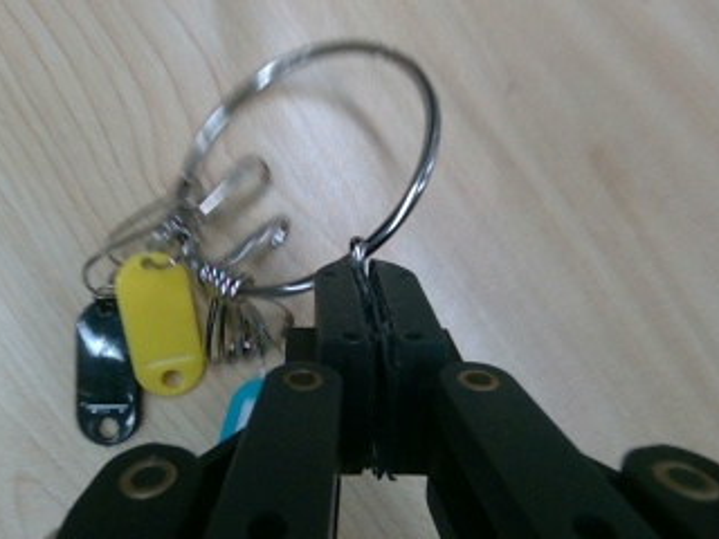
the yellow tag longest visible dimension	4.3 centimeters
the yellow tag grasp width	2.1 centimeters
